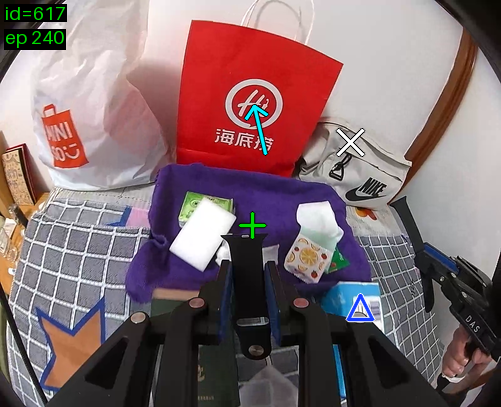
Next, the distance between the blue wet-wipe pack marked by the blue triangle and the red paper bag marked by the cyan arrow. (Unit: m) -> Roughly 0.320m
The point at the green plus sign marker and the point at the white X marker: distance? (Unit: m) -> Roughly 0.259m
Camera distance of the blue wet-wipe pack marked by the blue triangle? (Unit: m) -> Roughly 0.203m
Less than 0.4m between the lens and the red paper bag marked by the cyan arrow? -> Yep
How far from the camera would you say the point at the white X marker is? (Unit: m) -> Roughly 0.326m
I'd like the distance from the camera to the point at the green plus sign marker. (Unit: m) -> Roughly 0.310m
